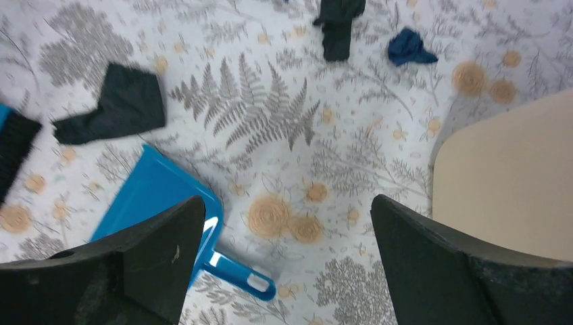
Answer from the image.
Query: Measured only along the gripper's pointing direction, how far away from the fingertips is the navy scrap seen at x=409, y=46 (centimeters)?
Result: 20.9
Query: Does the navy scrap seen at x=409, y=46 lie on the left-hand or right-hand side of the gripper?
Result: right
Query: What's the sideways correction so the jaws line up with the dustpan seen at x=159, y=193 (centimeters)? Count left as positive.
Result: 13.2
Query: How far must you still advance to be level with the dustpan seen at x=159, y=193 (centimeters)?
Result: 8.7
